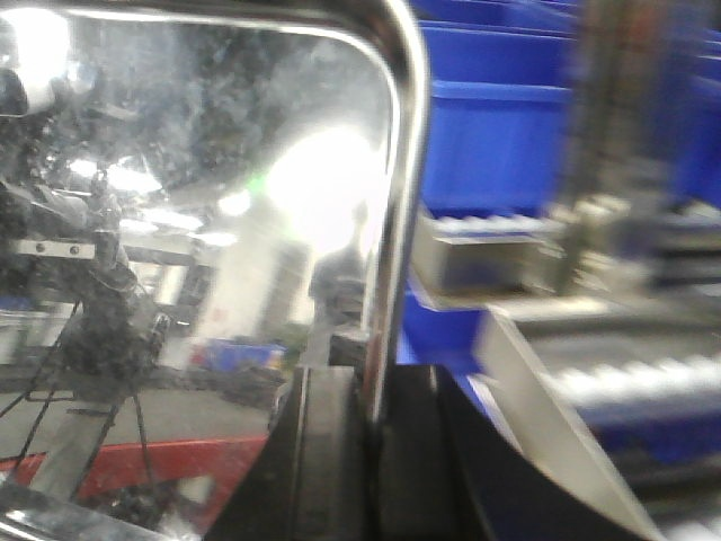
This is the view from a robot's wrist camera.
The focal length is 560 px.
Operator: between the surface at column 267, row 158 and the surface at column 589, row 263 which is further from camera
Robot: The surface at column 589, row 263 is further.
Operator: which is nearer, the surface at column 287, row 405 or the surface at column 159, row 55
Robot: The surface at column 287, row 405 sits closer.
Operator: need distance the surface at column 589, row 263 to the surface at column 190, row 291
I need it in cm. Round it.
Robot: About 47 cm.
